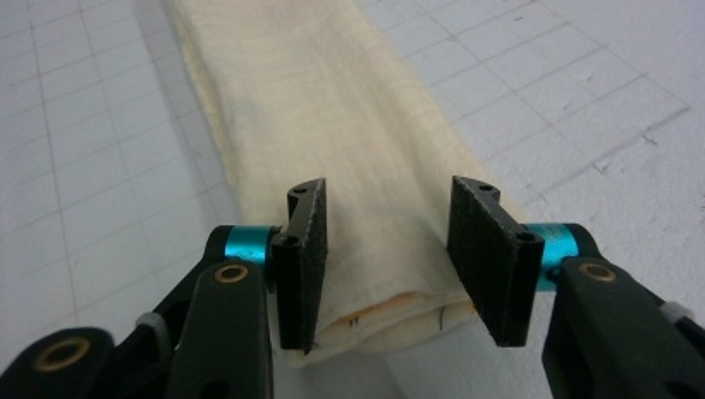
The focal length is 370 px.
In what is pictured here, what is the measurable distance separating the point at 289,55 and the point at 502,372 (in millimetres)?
142

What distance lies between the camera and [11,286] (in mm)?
115

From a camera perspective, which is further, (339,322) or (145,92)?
(145,92)

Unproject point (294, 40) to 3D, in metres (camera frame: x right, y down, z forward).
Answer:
(-0.026, -0.071, 0.166)

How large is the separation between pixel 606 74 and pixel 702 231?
6.8cm

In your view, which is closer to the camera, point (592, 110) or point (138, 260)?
point (138, 260)

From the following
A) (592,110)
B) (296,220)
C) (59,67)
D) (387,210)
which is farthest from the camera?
(59,67)

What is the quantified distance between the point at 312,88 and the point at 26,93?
125 mm

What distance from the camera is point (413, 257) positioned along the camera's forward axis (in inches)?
3.86

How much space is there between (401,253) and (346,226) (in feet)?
0.057

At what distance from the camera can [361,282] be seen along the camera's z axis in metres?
0.095

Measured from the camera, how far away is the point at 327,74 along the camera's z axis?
0.154 meters

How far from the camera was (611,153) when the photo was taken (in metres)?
0.130

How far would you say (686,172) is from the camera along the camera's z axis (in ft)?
0.409

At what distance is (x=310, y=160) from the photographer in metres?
0.124

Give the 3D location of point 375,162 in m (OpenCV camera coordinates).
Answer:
(0.008, -0.012, 0.122)

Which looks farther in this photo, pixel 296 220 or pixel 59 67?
pixel 59 67

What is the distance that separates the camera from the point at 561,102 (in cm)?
14.2

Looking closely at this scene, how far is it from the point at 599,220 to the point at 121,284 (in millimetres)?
150

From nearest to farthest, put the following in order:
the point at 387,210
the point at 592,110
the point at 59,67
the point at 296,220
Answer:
1. the point at 296,220
2. the point at 387,210
3. the point at 592,110
4. the point at 59,67

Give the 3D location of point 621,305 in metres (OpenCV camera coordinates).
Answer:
(0.041, 0.016, 0.057)

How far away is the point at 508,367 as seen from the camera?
0.323 ft
